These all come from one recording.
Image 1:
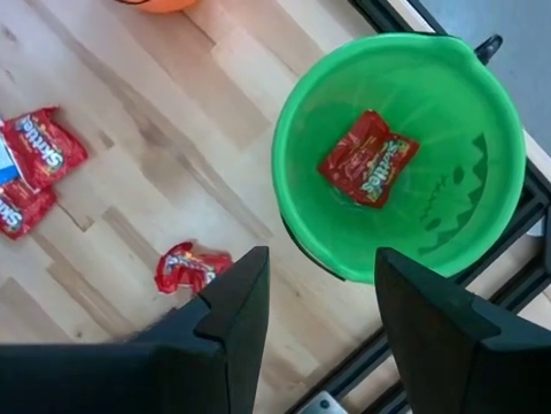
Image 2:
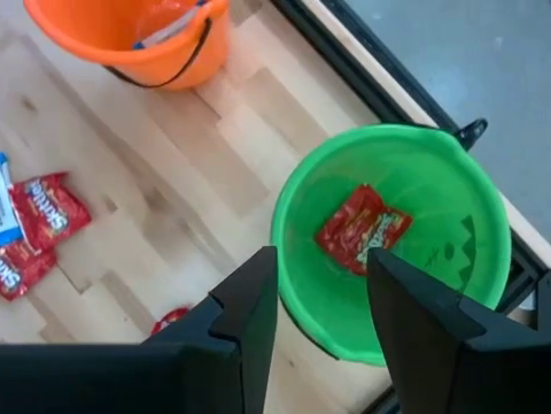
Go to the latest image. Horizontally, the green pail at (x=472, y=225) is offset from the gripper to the right.
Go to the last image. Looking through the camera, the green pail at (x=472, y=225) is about two hundred eighty-seven millimetres away.
